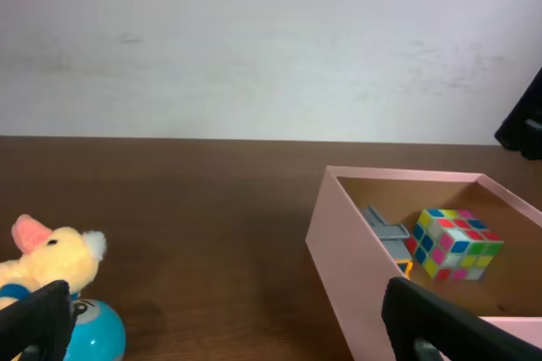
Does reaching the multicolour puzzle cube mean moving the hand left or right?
right
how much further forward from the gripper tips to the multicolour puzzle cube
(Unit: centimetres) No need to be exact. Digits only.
20
